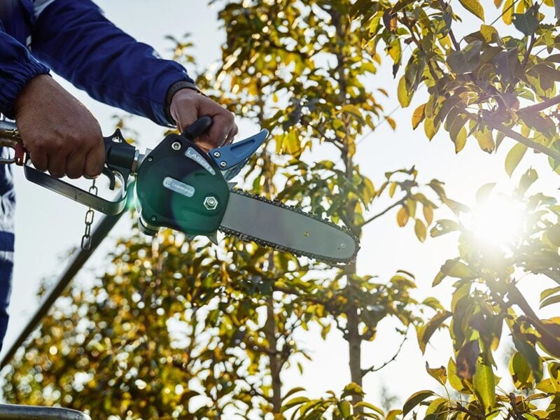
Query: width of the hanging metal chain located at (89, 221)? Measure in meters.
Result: 0.011 m wide.
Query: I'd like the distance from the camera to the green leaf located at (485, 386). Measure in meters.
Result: The camera is 1.279 m from the green leaf located at (485, 386).
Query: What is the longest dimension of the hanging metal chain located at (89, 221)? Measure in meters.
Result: around 0.097 m
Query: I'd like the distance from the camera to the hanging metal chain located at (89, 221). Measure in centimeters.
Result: The depth is 132.6 cm.
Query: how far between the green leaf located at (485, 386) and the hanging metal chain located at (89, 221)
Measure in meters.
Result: The distance is about 0.564 m.
